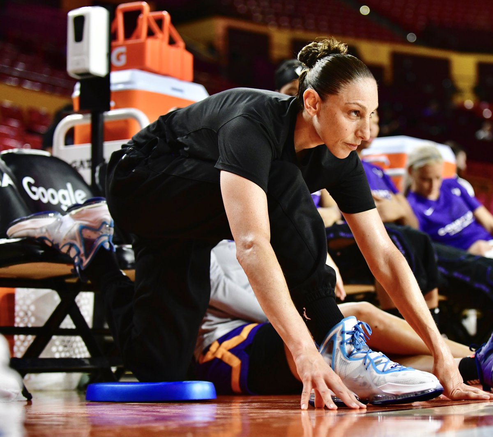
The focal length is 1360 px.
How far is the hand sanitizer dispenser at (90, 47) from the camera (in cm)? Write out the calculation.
Opposite edges: (86, 6), (86, 78)
Physical span ≈ 27.4 cm
Span in pixels = 78 - 6 = 72 px
Distance from the camera = focal length * physical span / span in pixels = 1360 * 27.4 / 72 = 517.6 cm
